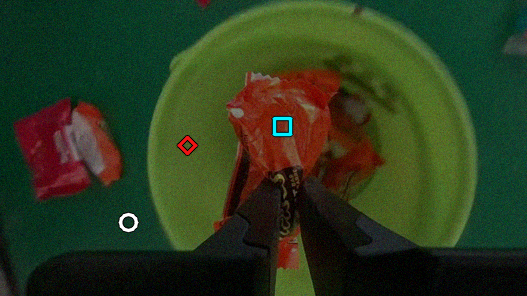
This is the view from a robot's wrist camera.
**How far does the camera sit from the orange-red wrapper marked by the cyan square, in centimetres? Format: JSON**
{"answer_cm": 10.7}

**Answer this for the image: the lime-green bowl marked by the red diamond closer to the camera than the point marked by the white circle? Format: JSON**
{"answer": true}

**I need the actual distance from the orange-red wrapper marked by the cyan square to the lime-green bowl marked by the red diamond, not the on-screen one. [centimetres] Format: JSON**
{"answer_cm": 7.8}

